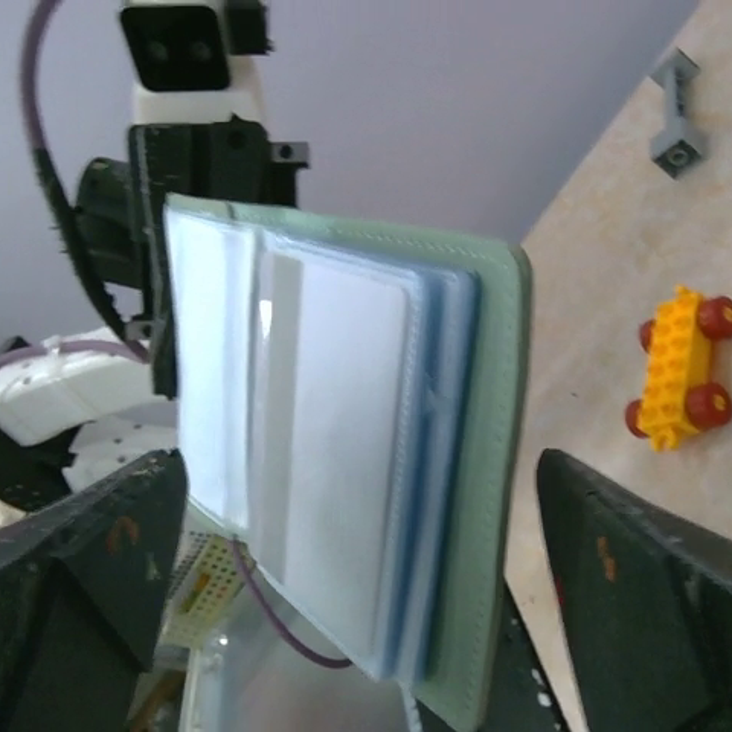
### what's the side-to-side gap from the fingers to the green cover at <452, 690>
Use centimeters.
Right 2.0 cm.

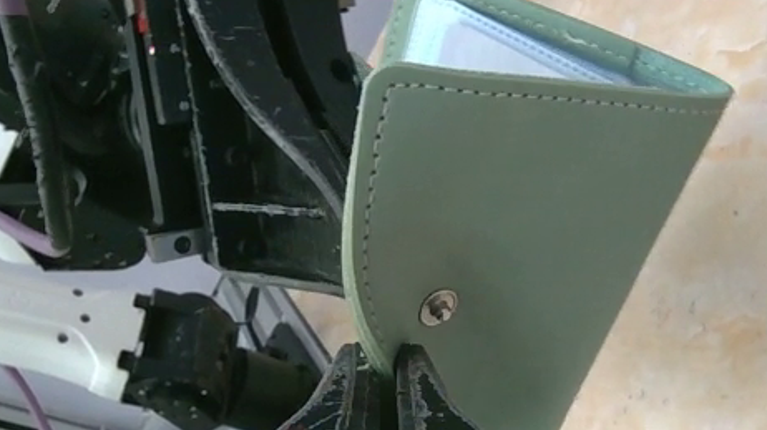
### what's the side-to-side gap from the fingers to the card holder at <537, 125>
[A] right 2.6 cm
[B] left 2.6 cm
[A] right 2.6 cm

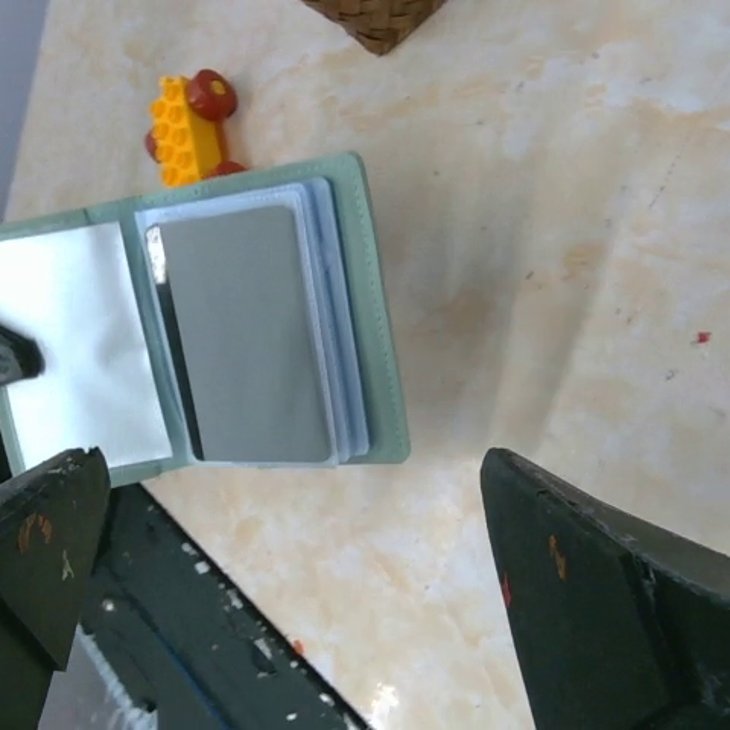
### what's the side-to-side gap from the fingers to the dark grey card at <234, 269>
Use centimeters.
Left 1.8 cm.

